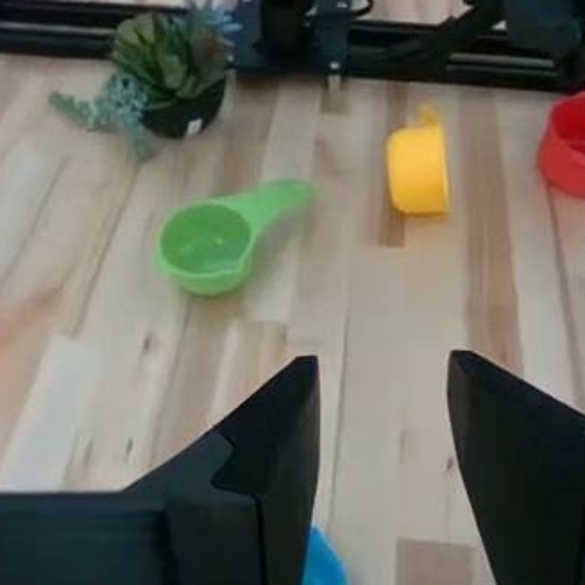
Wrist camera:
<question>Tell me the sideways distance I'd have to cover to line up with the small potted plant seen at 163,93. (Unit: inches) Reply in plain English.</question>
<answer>Measured sideways from the fingers, the position of the small potted plant seen at 163,93 is 6in left.</answer>
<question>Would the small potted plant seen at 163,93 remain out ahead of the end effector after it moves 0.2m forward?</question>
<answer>yes</answer>
